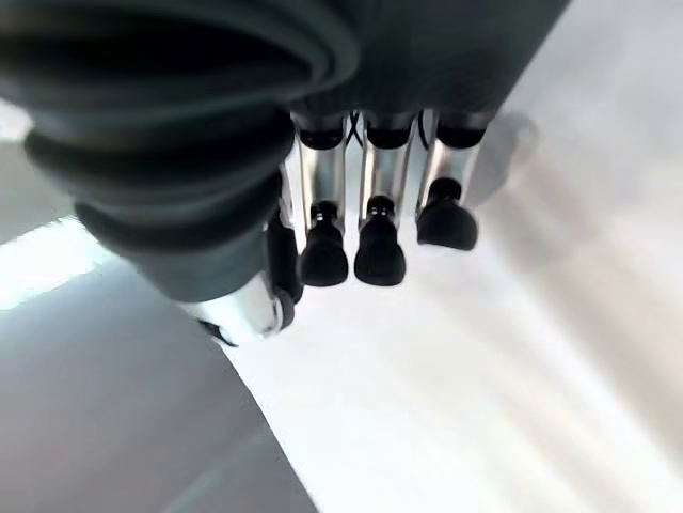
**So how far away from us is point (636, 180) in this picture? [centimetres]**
About 10.0 centimetres

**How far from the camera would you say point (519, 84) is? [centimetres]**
About 11.3 centimetres

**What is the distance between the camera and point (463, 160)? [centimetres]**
About 12.0 centimetres

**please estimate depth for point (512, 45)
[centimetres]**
About 6.9 centimetres

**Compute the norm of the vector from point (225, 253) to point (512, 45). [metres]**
About 0.073 metres

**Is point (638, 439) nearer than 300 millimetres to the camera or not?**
Yes

